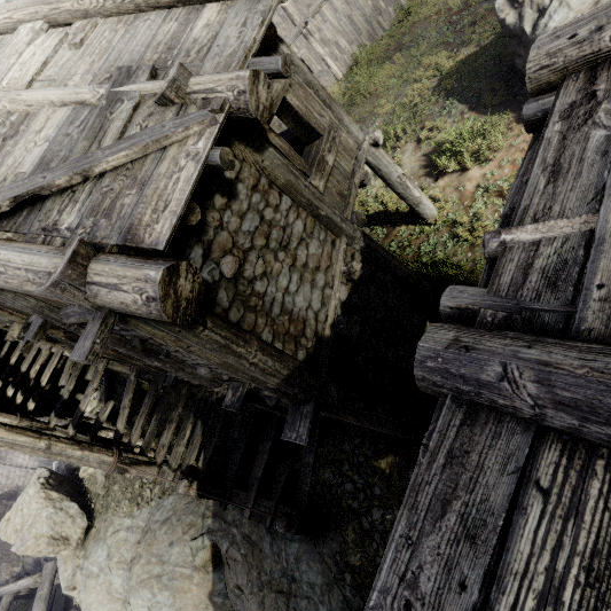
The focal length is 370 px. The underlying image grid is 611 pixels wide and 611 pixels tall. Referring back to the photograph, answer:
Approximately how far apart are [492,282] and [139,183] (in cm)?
354

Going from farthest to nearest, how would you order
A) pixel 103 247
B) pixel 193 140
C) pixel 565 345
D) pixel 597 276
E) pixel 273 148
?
pixel 273 148 > pixel 193 140 > pixel 103 247 > pixel 597 276 > pixel 565 345

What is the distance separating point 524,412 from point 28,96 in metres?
6.93

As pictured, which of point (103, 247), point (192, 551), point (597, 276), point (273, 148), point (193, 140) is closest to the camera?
point (597, 276)

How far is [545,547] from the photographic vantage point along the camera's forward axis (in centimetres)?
144

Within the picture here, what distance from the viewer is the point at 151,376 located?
9.55m

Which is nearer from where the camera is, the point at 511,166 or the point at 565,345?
the point at 565,345

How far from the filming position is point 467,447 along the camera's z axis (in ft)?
5.75

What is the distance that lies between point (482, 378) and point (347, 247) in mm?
4650

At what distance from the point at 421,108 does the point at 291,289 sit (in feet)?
29.8

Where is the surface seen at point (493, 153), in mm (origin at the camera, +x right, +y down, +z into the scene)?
(4513, -3694, 8657)

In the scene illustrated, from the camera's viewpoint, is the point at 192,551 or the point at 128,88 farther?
the point at 192,551

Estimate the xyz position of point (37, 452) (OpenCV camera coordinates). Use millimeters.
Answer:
(-5092, 2750, 7078)

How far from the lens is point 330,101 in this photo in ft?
20.9

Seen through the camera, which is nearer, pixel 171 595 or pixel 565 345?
pixel 565 345

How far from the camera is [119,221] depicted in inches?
144

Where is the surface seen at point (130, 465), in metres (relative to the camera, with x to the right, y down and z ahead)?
(-3.83, 3.46, 8.20)

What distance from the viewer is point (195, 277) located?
11.1ft

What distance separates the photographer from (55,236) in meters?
3.82

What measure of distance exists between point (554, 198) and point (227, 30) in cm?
465

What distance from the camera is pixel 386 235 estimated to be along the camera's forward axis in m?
9.87

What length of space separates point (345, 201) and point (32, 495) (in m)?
16.4

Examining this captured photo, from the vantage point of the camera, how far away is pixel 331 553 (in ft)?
25.0
